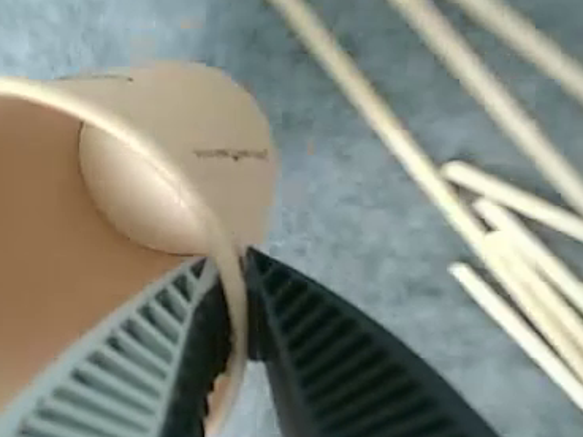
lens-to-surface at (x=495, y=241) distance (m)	0.226
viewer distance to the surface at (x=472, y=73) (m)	0.218
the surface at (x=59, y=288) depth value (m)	0.190
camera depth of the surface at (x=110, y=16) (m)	0.227
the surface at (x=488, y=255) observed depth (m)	0.227
